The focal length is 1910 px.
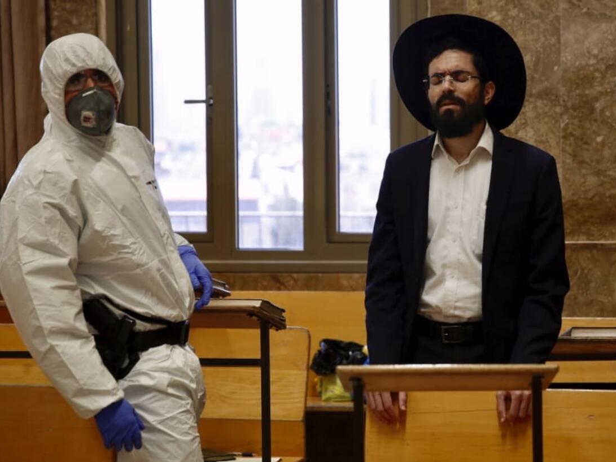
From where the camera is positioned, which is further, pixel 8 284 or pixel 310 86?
pixel 310 86

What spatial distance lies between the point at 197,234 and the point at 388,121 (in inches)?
46.6

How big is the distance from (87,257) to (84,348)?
0.27 metres

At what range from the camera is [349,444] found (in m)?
8.16

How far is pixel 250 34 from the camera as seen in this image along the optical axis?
10124mm

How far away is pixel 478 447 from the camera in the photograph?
431 cm

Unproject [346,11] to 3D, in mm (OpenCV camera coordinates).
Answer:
(201, -1153, 10023)

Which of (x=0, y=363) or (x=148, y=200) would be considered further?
(x=0, y=363)

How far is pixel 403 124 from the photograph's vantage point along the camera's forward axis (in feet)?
32.6

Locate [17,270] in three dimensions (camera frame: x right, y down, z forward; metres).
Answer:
(-0.66, 0.09, 4.33)

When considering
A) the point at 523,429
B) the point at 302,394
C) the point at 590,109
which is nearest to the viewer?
the point at 523,429

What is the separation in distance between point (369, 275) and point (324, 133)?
525cm

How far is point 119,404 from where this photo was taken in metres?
4.37

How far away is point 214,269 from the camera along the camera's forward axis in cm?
1000

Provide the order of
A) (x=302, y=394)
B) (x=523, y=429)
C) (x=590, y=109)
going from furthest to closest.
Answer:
(x=590, y=109) > (x=302, y=394) > (x=523, y=429)

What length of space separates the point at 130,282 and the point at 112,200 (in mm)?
200

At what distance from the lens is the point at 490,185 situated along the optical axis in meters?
4.59

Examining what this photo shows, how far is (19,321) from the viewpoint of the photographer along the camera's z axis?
4375 millimetres

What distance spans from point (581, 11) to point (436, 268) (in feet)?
16.1

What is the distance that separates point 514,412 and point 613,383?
291 centimetres

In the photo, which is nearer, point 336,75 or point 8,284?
point 8,284

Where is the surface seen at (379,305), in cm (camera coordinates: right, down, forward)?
(17, 18, 465)

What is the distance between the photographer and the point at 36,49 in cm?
978
